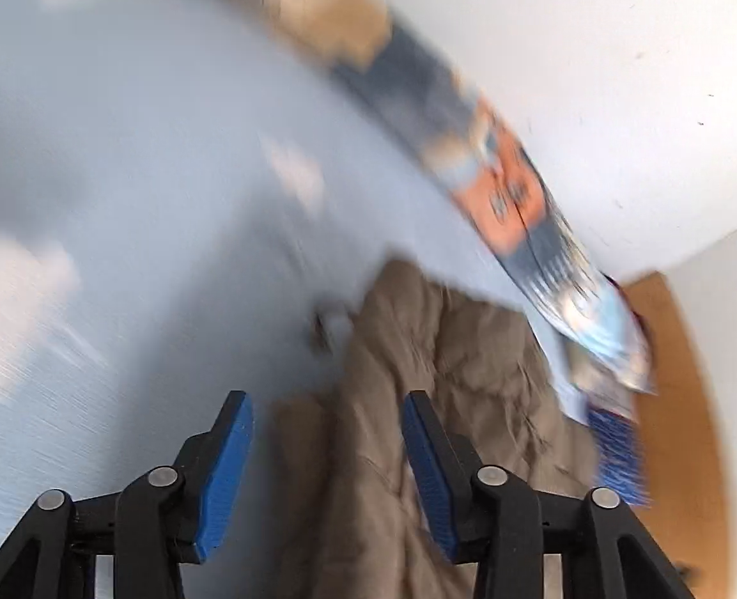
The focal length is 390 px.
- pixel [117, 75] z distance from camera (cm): 22.6
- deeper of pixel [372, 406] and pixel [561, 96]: pixel [561, 96]
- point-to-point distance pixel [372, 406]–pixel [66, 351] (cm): 15.6
